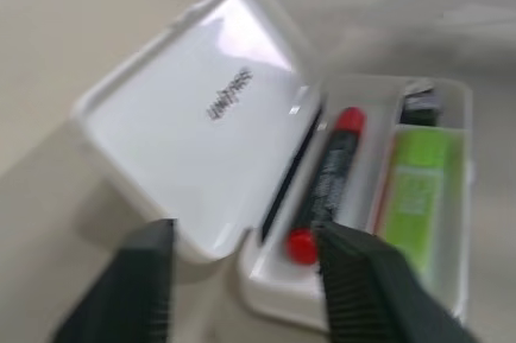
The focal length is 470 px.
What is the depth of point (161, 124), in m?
0.202
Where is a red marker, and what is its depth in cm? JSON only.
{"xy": [322, 198], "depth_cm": 22.0}
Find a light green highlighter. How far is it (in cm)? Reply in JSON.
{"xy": [409, 221], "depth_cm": 20.9}
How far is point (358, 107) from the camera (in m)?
0.301
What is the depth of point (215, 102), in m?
0.232
